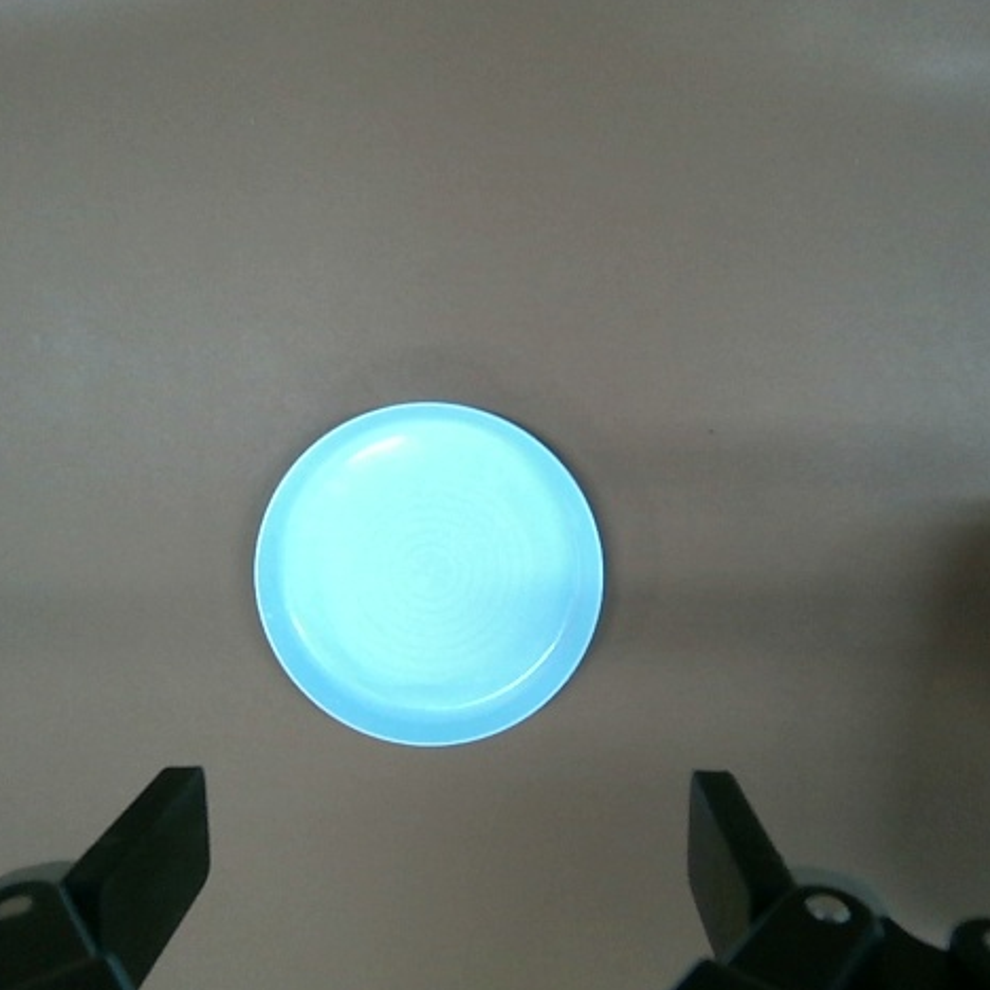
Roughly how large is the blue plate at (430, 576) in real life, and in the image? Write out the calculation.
Real span ~ 18.4 cm
Edges: (307, 452), (551, 695)
Apparent span = sqrt((551 - 307)**2 + (695 - 452)**2) = 344 px
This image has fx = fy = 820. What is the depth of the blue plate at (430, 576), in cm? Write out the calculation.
Depth = focal length * real span / apparent span = 820 * 18.4 / 344 = 43.9 cm
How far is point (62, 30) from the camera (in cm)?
42.5
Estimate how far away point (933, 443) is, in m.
0.447
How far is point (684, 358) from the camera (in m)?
0.443
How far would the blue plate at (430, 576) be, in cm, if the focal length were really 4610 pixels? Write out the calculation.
Depth = focal length * real span / apparent span = 4610 * 18.4 / 344 = 246.6 cm
